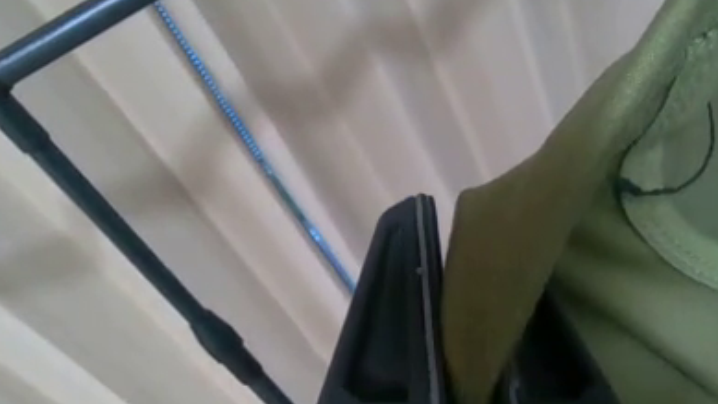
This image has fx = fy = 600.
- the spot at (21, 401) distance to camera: 92.1 centimetres
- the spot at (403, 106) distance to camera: 81.2 centimetres
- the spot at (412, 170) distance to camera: 87.9 centimetres
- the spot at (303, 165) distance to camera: 80.1 centimetres
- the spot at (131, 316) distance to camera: 91.5 centimetres
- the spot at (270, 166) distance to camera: 79.5 centimetres
